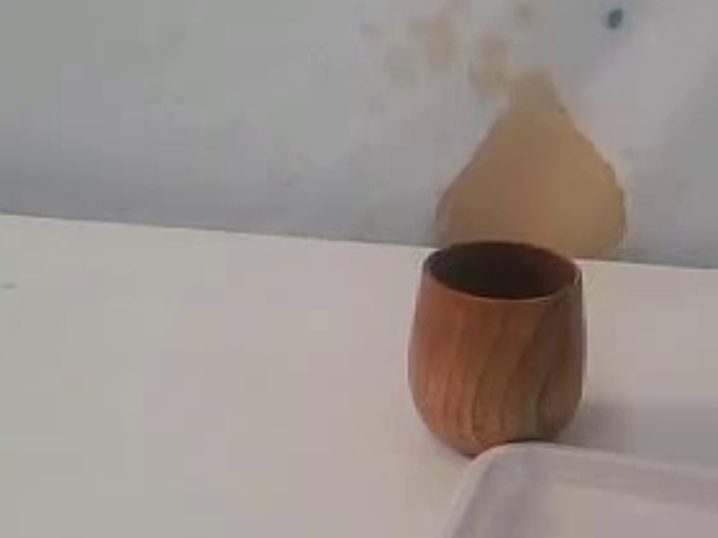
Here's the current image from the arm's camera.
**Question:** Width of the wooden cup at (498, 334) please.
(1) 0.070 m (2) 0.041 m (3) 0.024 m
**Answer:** 1

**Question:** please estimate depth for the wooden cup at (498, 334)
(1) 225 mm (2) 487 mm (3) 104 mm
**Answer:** 2

